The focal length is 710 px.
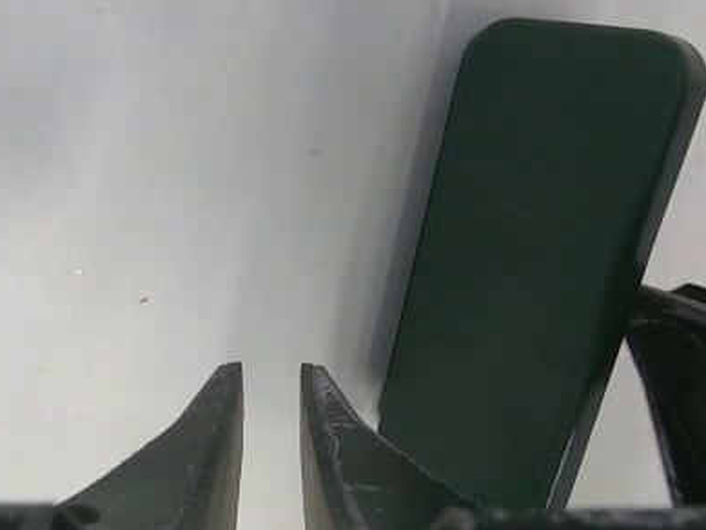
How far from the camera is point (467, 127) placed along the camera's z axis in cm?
22.9

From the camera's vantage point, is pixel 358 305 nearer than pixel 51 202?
No

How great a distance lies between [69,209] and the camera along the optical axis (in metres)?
0.185

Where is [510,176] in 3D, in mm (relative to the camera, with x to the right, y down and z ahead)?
(47, -26, 219)

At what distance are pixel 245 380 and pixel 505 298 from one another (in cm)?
9.0

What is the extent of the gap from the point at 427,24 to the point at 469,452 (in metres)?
0.140

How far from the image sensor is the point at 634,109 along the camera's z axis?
0.629 feet

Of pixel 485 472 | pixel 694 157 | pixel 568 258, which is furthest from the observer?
pixel 694 157

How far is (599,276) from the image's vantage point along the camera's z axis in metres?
0.200

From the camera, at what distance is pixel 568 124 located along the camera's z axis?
0.205m

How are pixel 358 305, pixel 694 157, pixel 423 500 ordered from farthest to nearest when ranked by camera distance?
pixel 694 157
pixel 358 305
pixel 423 500

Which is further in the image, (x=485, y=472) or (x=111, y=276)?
(x=485, y=472)

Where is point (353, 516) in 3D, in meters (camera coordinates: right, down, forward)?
(0.000, 0.025, 0.071)

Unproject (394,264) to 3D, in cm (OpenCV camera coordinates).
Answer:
(1.5, 0.0, 26.4)

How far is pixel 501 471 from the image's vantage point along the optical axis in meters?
0.224

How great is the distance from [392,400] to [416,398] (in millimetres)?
12

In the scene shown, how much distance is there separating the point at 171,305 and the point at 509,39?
129 mm

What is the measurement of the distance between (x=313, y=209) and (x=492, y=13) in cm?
9.3

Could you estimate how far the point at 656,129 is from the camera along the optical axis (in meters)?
0.189

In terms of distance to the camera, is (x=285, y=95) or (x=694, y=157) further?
(x=694, y=157)

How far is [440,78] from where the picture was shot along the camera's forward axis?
0.248 metres

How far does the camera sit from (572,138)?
0.669 ft

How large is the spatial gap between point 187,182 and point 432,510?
0.149 m
